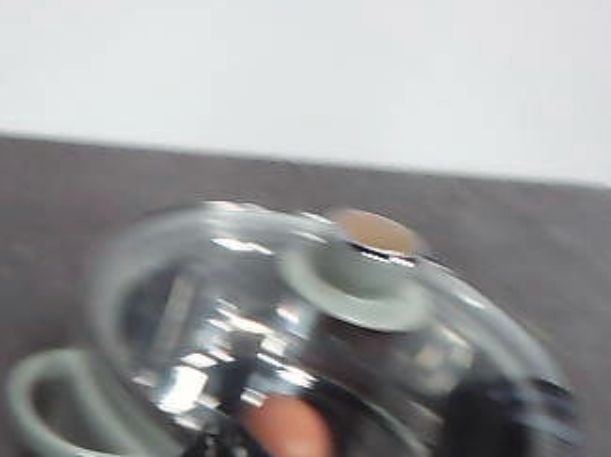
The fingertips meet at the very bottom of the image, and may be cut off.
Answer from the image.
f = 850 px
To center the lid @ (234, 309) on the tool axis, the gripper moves 0.2 in right and 4.3 in down.
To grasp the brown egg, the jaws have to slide right.
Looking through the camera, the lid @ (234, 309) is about 18.8 in away.
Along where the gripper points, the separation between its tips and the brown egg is 9.5 in.
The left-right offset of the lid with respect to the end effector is 0.2 in right.
